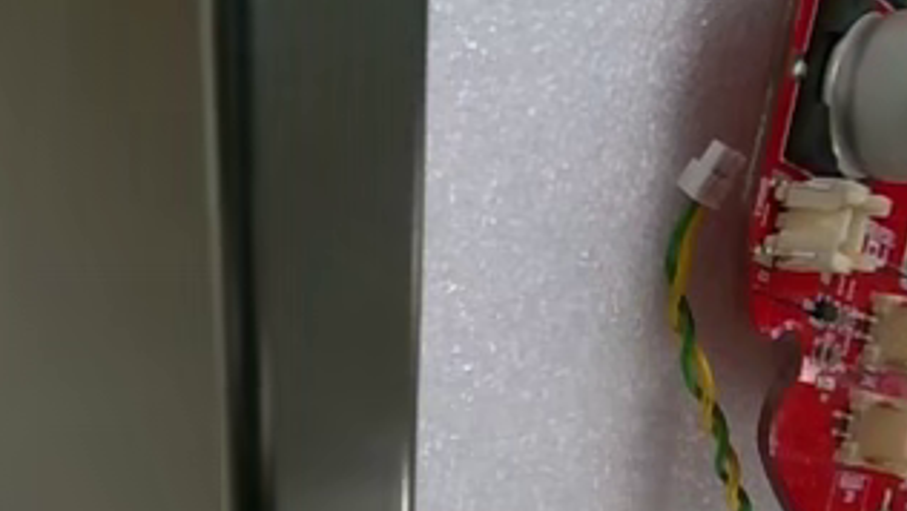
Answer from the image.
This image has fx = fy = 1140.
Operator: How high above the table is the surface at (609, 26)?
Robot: Its height is 0.000 m.
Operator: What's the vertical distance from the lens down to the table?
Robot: It's 0.105 m up.
